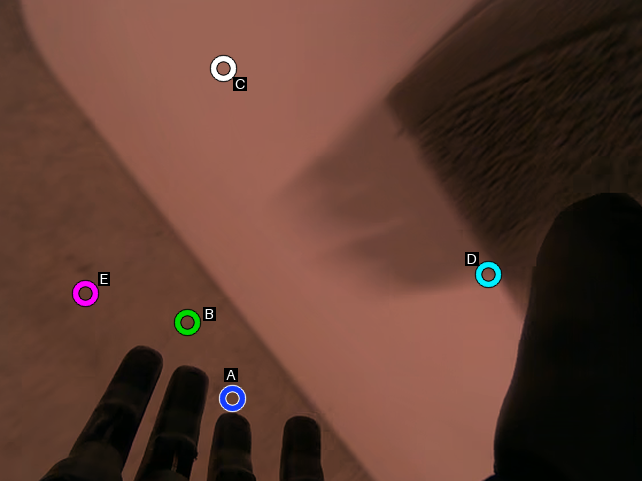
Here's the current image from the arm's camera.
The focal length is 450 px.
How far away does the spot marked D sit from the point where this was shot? Approx. 25.2 centimeters
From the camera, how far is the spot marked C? Approx. 31.1 centimeters
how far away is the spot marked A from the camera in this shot Approx. 53.1 centimeters
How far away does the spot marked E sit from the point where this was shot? Approx. 48.7 centimeters
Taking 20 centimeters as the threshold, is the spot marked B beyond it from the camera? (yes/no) Yes
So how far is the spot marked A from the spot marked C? Approx. 37.9 centimeters
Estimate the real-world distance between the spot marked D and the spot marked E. Approx. 42.3 centimeters
